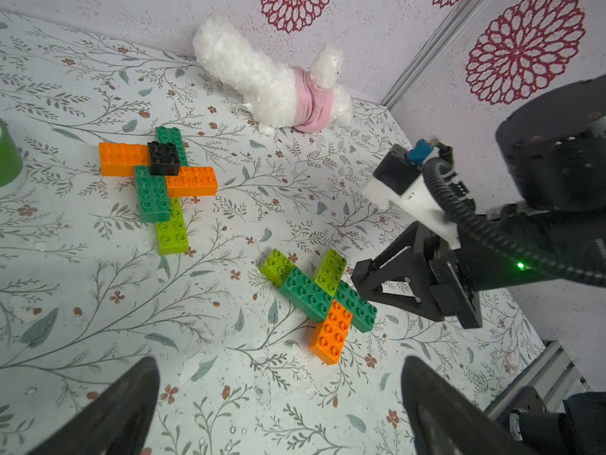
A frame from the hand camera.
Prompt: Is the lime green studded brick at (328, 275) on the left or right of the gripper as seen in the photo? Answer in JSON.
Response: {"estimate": "right"}

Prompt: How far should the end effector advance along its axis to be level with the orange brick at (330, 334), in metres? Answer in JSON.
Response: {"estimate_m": 0.154}

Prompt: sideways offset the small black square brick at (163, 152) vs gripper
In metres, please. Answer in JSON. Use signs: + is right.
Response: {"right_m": -0.144}

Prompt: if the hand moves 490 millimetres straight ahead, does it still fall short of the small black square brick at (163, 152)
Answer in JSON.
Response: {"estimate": false}

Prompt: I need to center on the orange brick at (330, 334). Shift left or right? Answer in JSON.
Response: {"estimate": "right"}

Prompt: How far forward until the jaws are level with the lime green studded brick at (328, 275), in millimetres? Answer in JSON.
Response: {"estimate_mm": 216}

